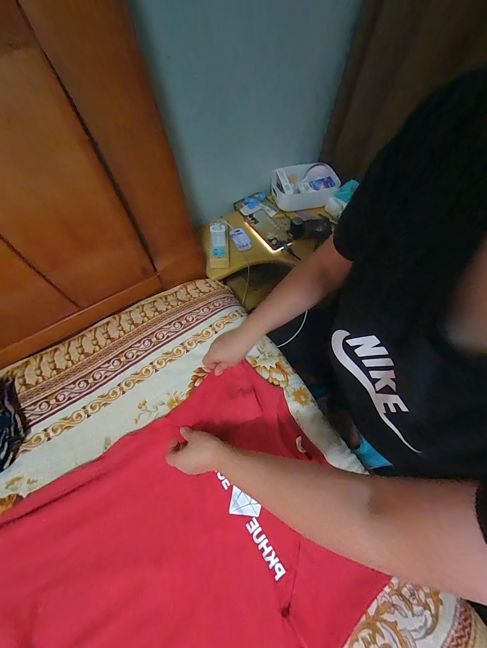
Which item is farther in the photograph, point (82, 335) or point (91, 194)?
point (82, 335)

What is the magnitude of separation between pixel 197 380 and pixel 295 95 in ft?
2.47

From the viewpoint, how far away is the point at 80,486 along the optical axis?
399mm

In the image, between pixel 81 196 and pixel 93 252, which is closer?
pixel 81 196

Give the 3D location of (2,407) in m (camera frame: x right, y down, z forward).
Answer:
(-0.438, 0.151, 0.425)

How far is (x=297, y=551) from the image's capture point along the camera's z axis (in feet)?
1.19

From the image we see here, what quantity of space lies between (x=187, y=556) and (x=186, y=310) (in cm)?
43.8

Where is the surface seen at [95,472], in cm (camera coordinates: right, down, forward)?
(-25.8, 25.9, 40.7)

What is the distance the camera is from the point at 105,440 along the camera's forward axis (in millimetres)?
443

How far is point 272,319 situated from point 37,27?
43.2 centimetres

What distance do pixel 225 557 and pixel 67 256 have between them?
57.8cm

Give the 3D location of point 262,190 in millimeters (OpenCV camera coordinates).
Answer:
(67, -464, 810)

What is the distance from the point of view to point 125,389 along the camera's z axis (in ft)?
1.56

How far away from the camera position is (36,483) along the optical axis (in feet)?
1.32

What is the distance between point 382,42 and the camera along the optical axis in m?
0.58

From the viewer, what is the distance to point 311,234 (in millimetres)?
712

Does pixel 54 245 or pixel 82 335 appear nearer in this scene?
pixel 54 245

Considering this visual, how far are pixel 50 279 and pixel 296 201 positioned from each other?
0.68 metres

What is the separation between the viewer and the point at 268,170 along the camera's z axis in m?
0.75

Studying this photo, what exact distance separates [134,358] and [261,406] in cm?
28.3

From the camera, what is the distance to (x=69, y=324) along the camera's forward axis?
1.653 ft
